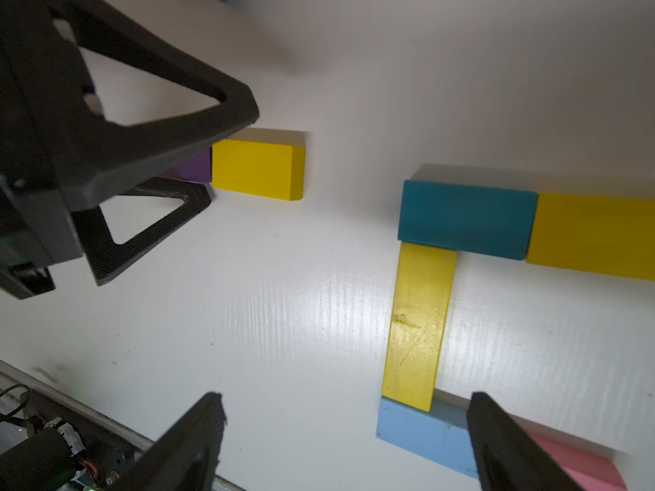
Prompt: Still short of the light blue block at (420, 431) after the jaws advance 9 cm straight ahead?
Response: No.

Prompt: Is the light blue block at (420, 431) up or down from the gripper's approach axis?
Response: down

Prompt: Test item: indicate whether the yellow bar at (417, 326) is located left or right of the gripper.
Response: right

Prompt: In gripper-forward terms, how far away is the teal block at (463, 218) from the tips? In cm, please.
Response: 6.8

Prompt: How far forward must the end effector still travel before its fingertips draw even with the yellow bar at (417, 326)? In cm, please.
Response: 6.3

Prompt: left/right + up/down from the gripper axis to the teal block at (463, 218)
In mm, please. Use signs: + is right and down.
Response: (+58, -39)

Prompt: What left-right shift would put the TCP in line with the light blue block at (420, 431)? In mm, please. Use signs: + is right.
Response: +45

